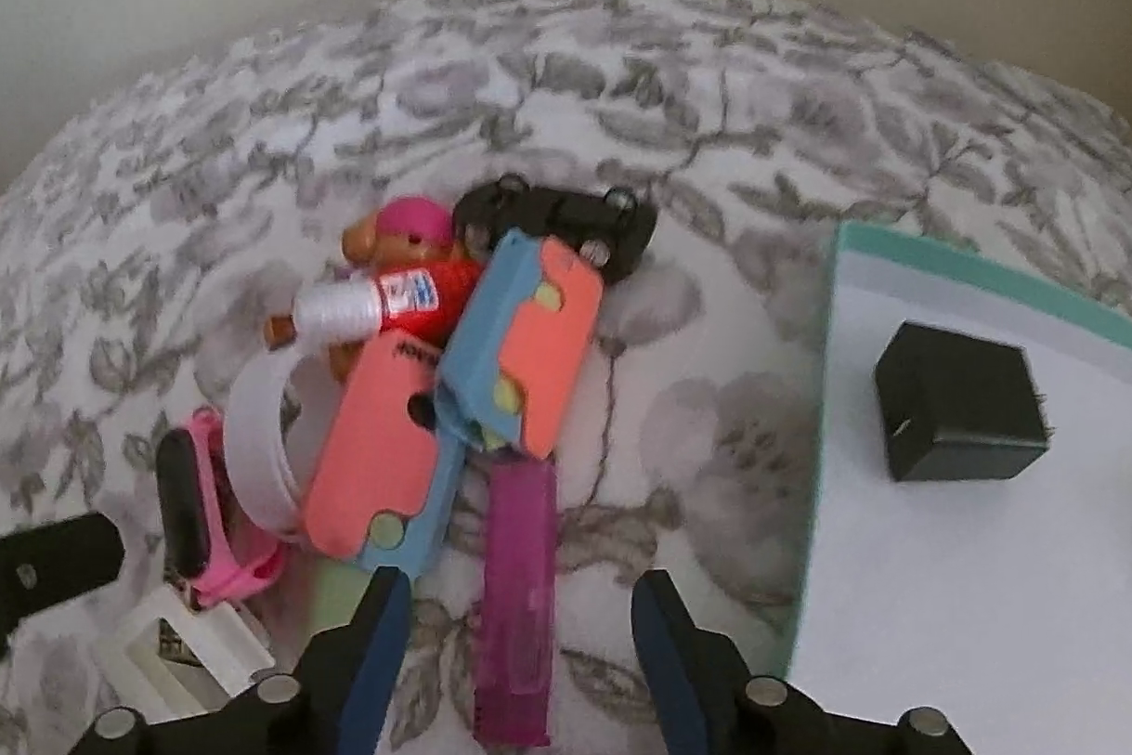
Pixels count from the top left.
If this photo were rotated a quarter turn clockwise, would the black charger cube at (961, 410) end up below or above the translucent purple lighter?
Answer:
below
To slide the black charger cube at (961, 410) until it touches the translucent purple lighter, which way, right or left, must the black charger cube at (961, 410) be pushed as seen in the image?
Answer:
left
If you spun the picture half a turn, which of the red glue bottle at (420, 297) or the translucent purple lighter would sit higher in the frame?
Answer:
the translucent purple lighter
